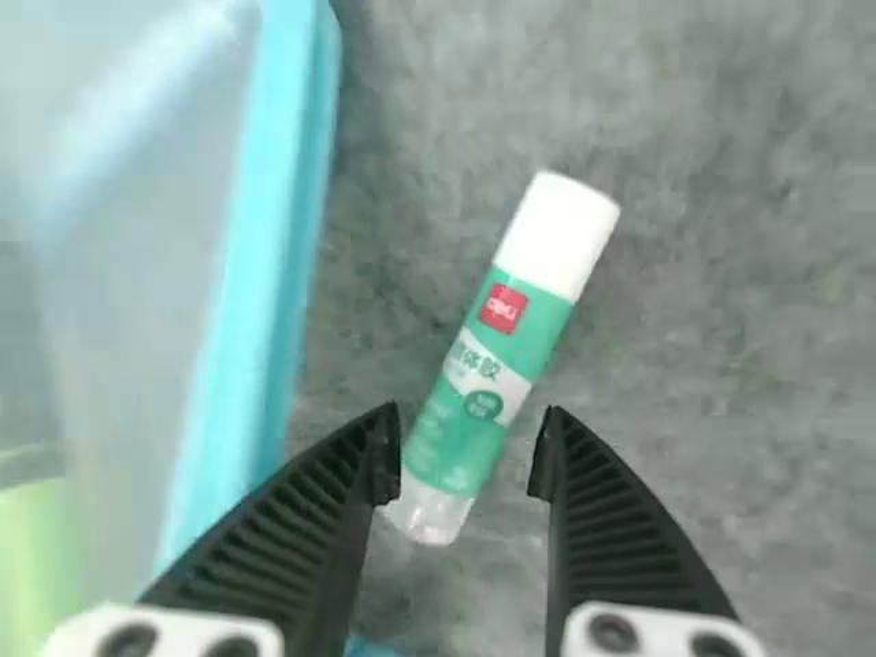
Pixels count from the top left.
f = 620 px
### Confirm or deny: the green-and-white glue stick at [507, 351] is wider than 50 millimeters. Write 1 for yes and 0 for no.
0

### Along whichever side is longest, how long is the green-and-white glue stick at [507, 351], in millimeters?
85

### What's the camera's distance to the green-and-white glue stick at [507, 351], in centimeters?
12.9

